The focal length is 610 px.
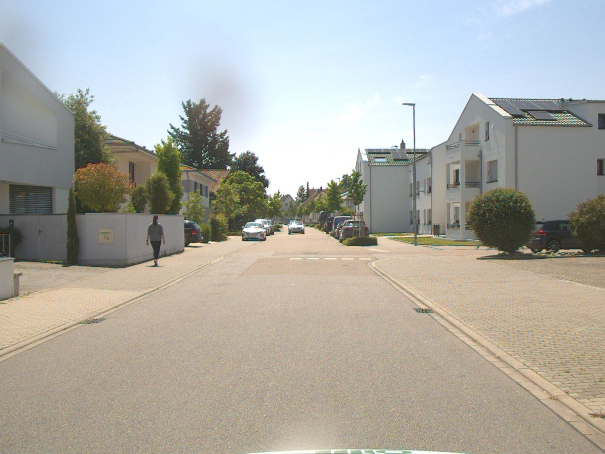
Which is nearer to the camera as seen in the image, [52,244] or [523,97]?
[52,244]

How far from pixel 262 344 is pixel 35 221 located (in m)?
17.3

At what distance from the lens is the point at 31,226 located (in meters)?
22.5

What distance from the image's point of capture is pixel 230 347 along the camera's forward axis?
7641 mm

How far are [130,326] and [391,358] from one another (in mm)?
4381

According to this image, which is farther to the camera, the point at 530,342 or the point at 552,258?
the point at 552,258

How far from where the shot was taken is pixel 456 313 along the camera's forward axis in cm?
1010

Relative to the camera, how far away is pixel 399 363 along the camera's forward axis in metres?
6.63

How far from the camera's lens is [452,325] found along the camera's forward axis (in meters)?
9.17

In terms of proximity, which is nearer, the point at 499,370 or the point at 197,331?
the point at 499,370

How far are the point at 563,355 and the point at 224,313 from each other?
5.78 meters

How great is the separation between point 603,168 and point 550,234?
56.6 feet

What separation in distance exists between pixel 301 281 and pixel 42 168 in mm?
14356

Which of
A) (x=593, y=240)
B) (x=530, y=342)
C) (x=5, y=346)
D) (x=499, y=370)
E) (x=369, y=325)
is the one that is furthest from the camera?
(x=593, y=240)

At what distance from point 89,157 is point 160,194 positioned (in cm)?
411

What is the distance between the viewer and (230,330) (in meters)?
8.89

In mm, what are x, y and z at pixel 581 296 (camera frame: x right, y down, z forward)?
(5373, 1280, 11519)

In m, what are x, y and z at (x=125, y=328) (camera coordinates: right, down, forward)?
(-2.64, 1.45, 9.27)

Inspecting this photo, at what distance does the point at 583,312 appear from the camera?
9.73 meters

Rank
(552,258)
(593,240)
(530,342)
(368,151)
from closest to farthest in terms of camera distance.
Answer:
(530,342) → (552,258) → (593,240) → (368,151)

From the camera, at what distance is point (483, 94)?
4373cm

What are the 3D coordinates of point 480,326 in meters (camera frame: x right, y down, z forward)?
(2.63, 1.40, 8.93)

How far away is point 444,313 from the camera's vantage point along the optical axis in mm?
10166
